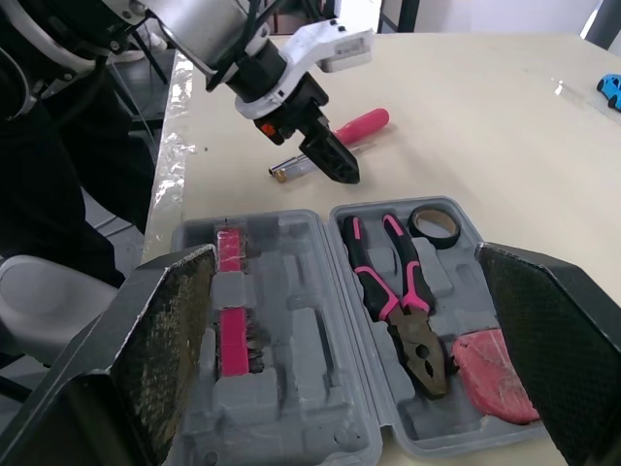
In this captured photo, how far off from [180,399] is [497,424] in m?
0.21

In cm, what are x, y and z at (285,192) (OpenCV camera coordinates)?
(-2.6, -3.9, 37.5)

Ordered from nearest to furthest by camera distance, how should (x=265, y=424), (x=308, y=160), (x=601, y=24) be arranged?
(x=265, y=424) < (x=308, y=160) < (x=601, y=24)

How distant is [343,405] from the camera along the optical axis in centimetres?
21.8

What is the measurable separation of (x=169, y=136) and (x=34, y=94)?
0.17 m

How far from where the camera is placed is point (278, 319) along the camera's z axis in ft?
0.84

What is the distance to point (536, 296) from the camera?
0.07m

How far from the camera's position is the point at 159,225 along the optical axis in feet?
1.10

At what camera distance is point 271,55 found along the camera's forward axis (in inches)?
10.88

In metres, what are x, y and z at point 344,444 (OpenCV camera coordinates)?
(0.018, 0.114, 0.203)

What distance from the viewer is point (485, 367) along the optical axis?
0.760ft

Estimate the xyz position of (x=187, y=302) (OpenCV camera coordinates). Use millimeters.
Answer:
(-26, 14, 79)

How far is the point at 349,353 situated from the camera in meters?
0.24

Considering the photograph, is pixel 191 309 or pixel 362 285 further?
pixel 362 285

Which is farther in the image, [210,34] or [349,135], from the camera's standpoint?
[349,135]

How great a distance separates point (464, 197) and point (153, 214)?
30.7 cm

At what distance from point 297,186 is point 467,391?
0.772ft

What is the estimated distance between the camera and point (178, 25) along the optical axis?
0.782ft

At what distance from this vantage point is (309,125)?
1.073 ft

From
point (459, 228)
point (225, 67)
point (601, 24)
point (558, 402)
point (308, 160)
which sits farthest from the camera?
point (601, 24)

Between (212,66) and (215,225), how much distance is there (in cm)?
11.5

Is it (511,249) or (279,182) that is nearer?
(511,249)

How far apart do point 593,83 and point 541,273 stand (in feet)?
2.50
